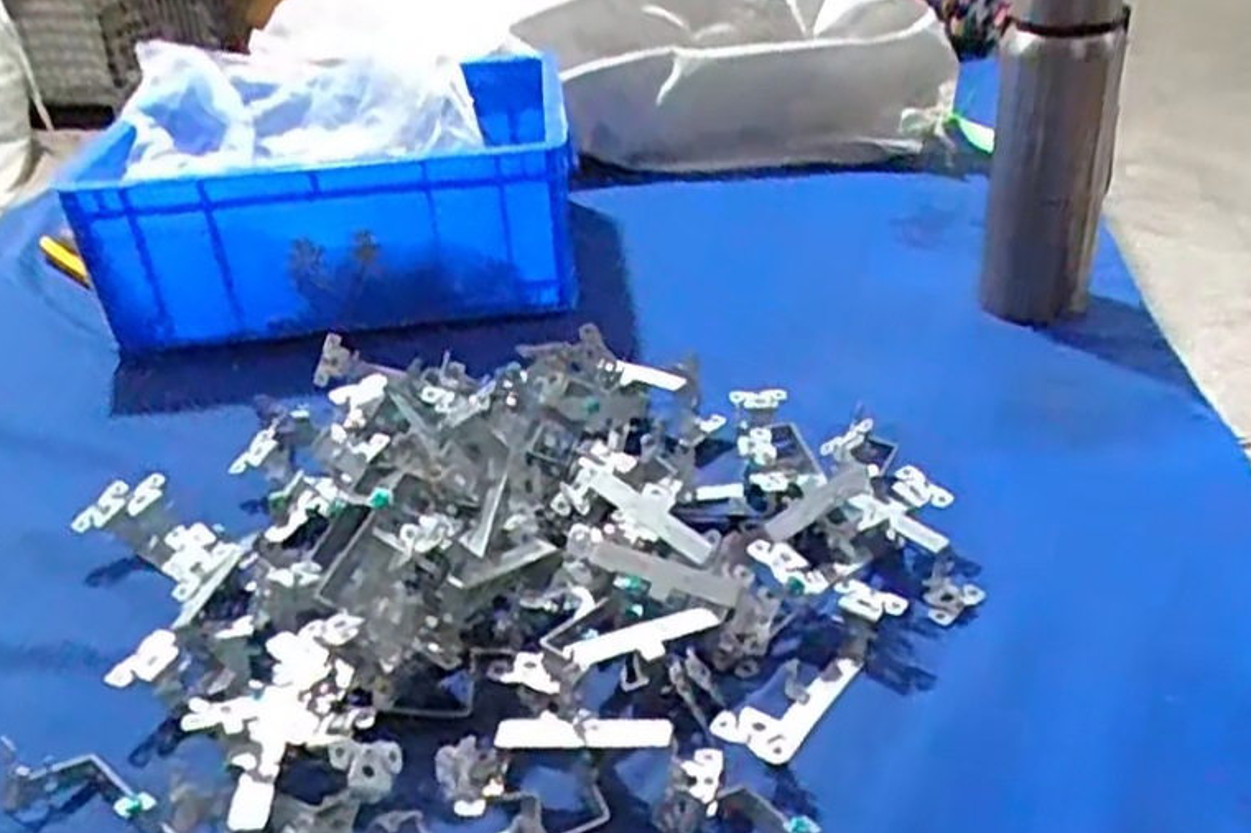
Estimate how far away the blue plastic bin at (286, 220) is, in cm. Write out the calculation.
Opposite edges: (60, 207), (573, 158)
Actual span ~ 39.0 cm
Span in pixels = sqrt((573 - 60)**2 + (207 - 158)**2) = 515 px
Focal length ~ 1110 px
Depth = focal length * actual span / span in pixels = 1110 * 39.0 / 515 = 84.1 cm
